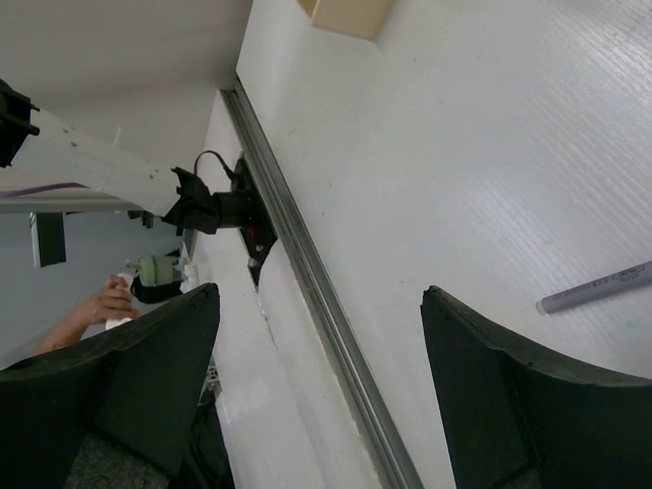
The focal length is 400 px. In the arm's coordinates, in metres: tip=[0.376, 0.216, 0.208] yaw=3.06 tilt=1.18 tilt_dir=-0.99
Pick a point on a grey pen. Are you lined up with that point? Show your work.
Grey pen: at (635, 277)
Going straight down, the gripper lands at: (572, 263)
Offset right in the image ≈ 0.036 m
Offset up in the image ≈ -0.004 m
Image right, in the arm's axes = (cos(yaw), sin(yaw)) = (cos(3.06), sin(3.06)) = (-0.997, 0.082)
Image up, in the arm's axes = (-sin(yaw), cos(yaw)) = (-0.082, -0.997)
Move = offset right × image right + offset up × image up = 0.036 × (-0.997, 0.082) + (-0.004) × (-0.082, -0.997) = (-0.036, 0.007) m
New position = tip + move = (0.376, 0.216) + (-0.036, 0.007) = (0.340, 0.223) m
Distance to move = √((-0.036)² + 0.007²) = 0.037 m
Lined up (within 0.02 m)? 0.037 ≥ 0.02, so no
